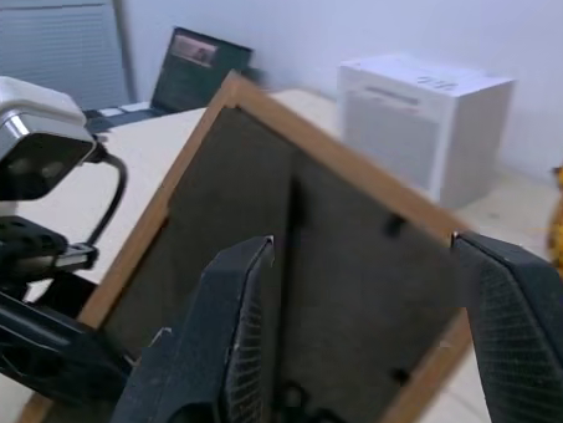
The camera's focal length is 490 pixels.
### Give the depth of the surface at <285, 183> relative to the camera.
19.2 centimeters

### The surface at <392, 76> — depth?
52.3 centimeters

### Please report the distance between the lens and the surface at <562, 179>.
41.9 centimeters

### Is the surface at <141, 237> or is the surface at <346, 76> the farther one from the camera?
the surface at <346, 76>

